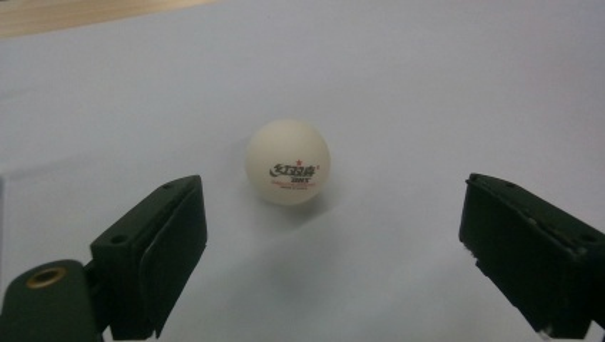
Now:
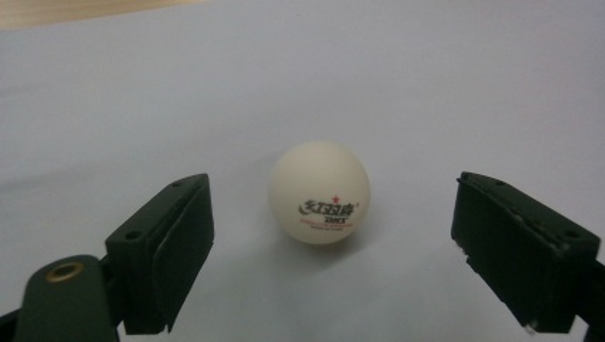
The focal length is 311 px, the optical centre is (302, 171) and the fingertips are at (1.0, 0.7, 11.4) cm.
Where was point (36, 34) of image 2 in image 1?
[34, 42]
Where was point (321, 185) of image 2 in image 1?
[287, 151]
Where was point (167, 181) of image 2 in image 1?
[159, 182]
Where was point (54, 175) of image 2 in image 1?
[56, 169]
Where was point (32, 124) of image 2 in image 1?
[33, 123]
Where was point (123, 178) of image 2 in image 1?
[120, 172]
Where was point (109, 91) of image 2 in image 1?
[104, 92]
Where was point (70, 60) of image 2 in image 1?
[67, 64]
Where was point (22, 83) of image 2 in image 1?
[23, 86]
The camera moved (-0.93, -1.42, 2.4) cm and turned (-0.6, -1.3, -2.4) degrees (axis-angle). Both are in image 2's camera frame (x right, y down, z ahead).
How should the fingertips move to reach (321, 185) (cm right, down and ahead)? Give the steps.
In image 1: (287, 151)
Lens distortion: small
Corrected for the turn = (287, 151) rotated by (0.6, 1.3, 2.4) degrees = (295, 147)
Disparity in y = 147 - 185 = -38 px
Pixels from centre = 147 - 171 = -24 px
Depth = (focal length × move down - pixels from centre × move ahead) / disparity = (311 × (-1.42) - (-24) × 2.4) / (-38) = (-441.62 - (-57.6)) / (-38) = -384.02 / (-38) = 10.1 cm
Right of the camera = (x - centre x) × depth / focal length = (321 - 302) × 10.1 / 311 = 0.6 cm
Down from the camera = (y - centre y) × depth / focal length = (185 - 171) × 10.1 / 311 = 0.5 cm
Offset = (right, down, depth) - fingertips = (0.6, 0.5, 10.1) - (1.0, 0.7, 11.4) = (-0.4, -0.2, -1.3) cm
Is that point where the fingertips would close? yes
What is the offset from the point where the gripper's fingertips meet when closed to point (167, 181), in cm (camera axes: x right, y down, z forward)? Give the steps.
In image 1: (159, 182)
Lens distortion: small
Corrected for the turn = (159, 182) rotated by (0.6, 1.3, 2.4) degrees = (167, 173)
Disparity in y = 173 - 181 = -8 px, too small to triangulate
Depth by eye ≈ 14.3 cm
Right of the camera = (x - centre x) × depth / focal length = (167 - 302) × 14.3 / 311 = -6.2 cm
Down from the camera = (y - centre y) × depth / focal length = (181 - 171) × 14.3 / 311 = 0.5 cm
Offset = (right, down, depth) - fingertips = (-6.2, 0.5, 14.3) - (1.0, 0.7, 11.4) = (-7.2, -0.2, 2.9) cm
Is that point where the fingertips would close? no
